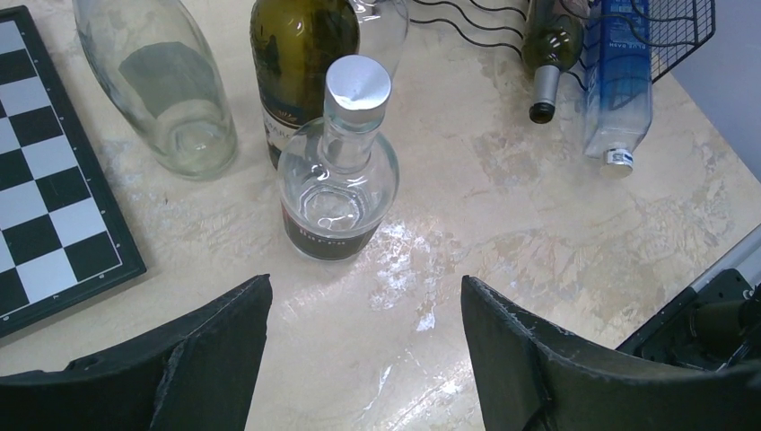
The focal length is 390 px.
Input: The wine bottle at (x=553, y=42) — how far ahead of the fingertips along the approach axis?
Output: 38.6 centimeters from the fingertips.
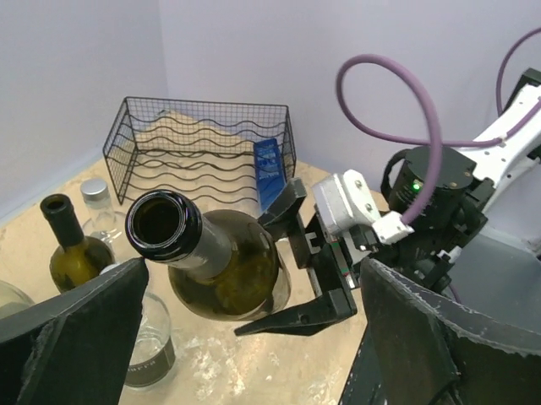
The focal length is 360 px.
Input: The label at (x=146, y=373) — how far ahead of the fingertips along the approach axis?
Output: 7.1 centimeters from the fingertips.
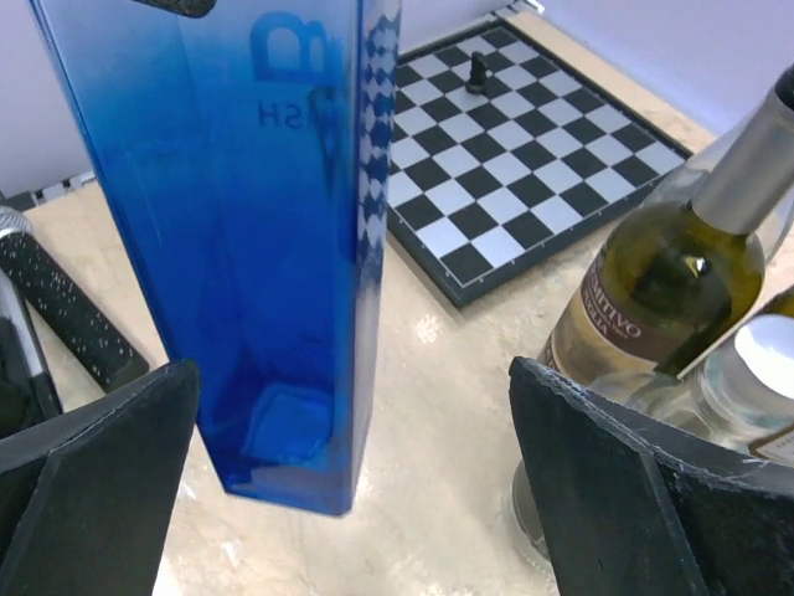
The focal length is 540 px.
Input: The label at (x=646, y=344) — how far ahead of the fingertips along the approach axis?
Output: 8.9 centimeters from the fingertips.
